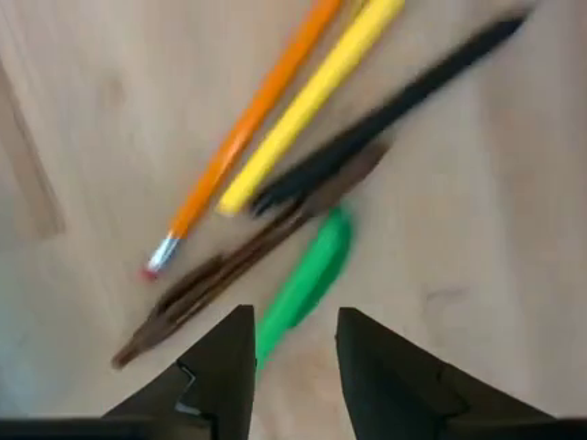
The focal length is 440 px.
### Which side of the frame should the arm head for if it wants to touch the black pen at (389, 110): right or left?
right

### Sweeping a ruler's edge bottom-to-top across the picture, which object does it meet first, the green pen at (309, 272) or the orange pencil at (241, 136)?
the green pen

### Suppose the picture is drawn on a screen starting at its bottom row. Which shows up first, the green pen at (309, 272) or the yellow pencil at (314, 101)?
the green pen

